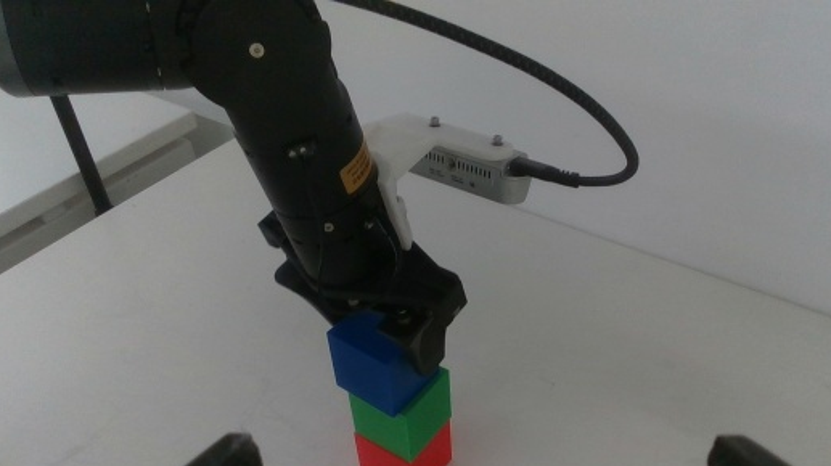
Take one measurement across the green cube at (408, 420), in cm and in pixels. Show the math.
Physical size ≈ 6.6 cm
Endpoints: (360, 435), (449, 408)
Apparent size = √((449 - 360)² + (435 - 408)²) = 93 px
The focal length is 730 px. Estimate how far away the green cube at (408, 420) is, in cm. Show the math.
Depth = focal length · physical size / apparent size = 730 · 6.6 / 93 = 51.8 cm
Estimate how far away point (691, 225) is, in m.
0.704
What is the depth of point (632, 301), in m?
0.686
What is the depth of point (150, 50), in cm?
26.5
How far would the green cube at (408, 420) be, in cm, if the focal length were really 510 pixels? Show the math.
Depth = focal length · physical size / apparent size = 510 · 6.6 / 93 = 36.2 cm
